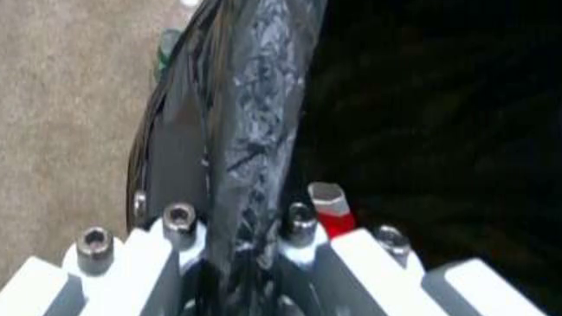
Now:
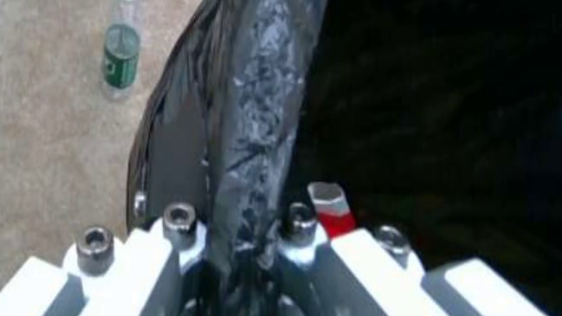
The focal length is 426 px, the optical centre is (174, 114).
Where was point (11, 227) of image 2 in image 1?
[70, 224]
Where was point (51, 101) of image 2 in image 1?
[103, 102]
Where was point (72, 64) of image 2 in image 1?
[122, 67]
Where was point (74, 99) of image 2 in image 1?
[125, 102]
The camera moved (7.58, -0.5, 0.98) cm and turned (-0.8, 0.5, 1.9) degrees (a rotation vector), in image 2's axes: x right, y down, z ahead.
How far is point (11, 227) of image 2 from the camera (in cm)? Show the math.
Same point in image 1: (70, 224)
Lens distortion: small, but non-square pixels can throw off triangulation
Depth ~ 56.7 cm
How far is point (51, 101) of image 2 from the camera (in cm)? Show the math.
Same point in image 1: (103, 102)
Lens distortion: small
With the camera's turn undone = (103, 102) rotated by (0.8, -0.5, -1.9) degrees = (99, 98)
Parallax in x = 99 - 51 = 48 px
Pixels from centre = 99 - 174 = -75 px
Depth = (focal length * move right - pixels from centre * move ahead) / parallax = (426 * 7.58 - (-75) * 0.98) / 48 = (3229.08 - (-73.5)) / 48 = 3302.58 / 48 = 68.8 cm
